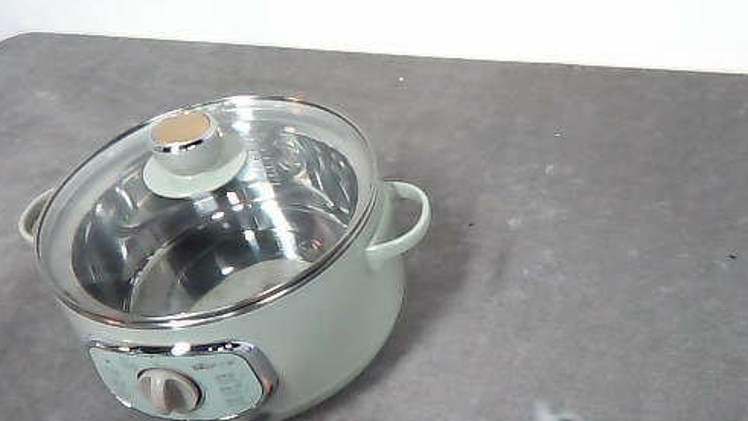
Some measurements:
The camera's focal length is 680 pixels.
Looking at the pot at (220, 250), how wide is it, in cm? ~21.9 centimetres
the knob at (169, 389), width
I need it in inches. ~1.5 inches
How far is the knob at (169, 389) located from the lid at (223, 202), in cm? ~18.2 centimetres
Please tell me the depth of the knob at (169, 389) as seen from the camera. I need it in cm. ~42.9 centimetres
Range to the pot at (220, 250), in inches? ~22.6 inches
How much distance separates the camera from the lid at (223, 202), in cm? ~55.3 centimetres
